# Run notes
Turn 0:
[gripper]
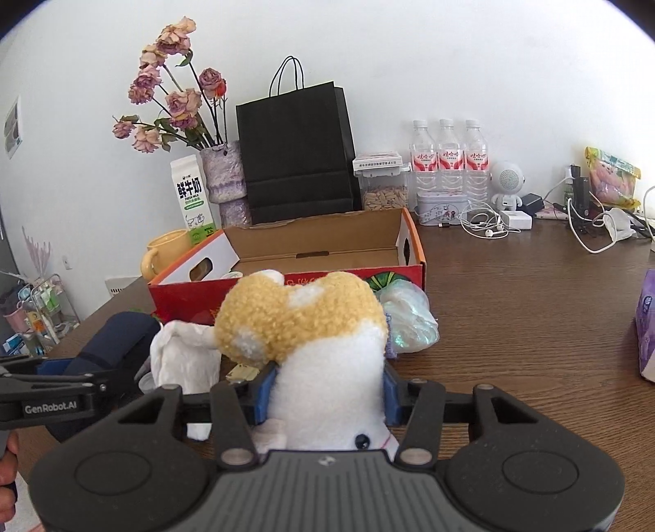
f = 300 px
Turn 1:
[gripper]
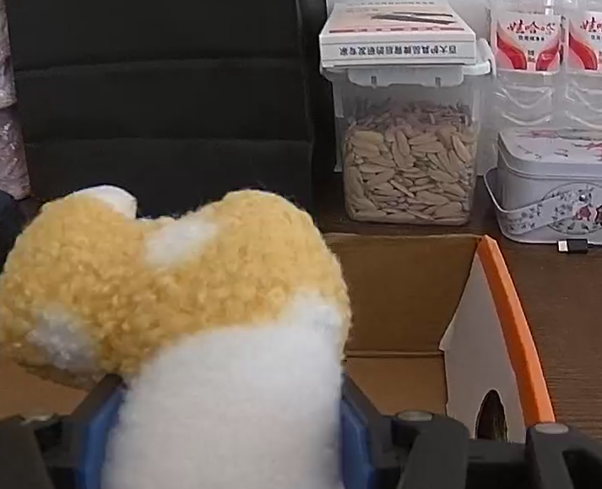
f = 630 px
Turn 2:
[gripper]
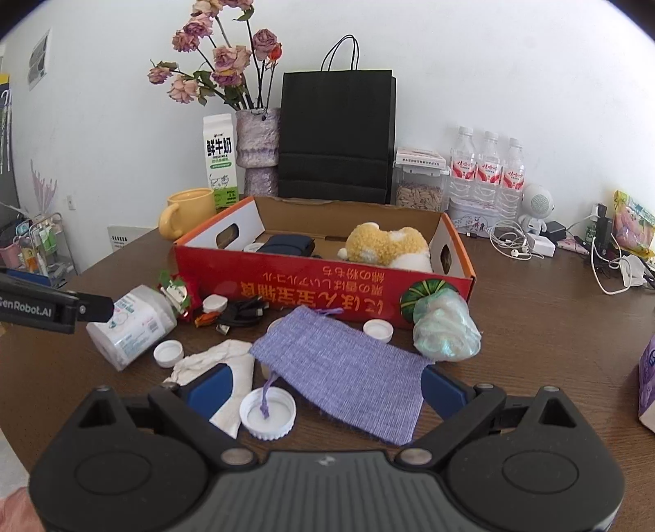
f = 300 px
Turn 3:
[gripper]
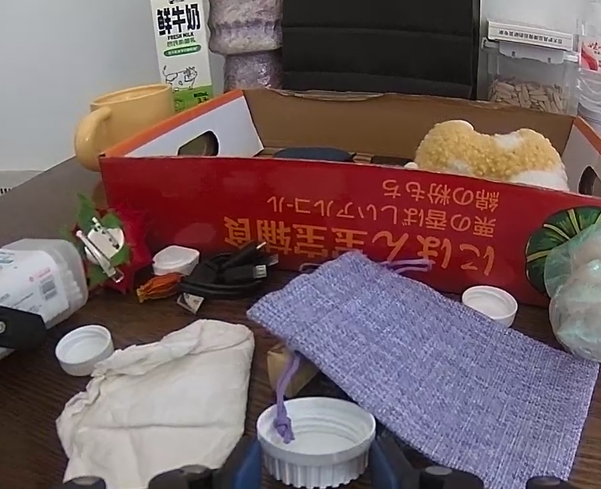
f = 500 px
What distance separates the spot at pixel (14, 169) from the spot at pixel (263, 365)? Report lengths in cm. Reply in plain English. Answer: Estimated: 123.9 centimetres.
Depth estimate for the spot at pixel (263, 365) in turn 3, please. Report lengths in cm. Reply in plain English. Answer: 21.9 centimetres from the camera.
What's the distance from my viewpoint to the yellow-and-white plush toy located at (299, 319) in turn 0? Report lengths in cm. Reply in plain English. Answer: Estimated at 13.5 centimetres.
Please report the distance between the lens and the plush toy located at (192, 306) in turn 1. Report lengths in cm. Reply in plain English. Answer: Around 13.1 centimetres.
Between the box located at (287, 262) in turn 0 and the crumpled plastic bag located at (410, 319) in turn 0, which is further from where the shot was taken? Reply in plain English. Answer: That's the box.
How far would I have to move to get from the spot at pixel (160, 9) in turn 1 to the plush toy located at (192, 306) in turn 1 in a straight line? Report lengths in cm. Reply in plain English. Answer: It comes to 36.2 centimetres.
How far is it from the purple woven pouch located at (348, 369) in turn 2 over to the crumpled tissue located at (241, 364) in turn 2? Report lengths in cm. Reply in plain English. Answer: The distance is about 9.2 centimetres.
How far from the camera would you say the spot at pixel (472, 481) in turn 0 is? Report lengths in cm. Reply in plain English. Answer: 4.5 centimetres from the camera.
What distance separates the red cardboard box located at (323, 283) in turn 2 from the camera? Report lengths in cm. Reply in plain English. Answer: It's roughly 29.8 centimetres from the lens.
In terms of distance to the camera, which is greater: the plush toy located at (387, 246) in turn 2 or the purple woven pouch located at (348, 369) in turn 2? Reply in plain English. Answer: The plush toy is further.
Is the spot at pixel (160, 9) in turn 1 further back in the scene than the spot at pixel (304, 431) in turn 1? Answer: Yes.
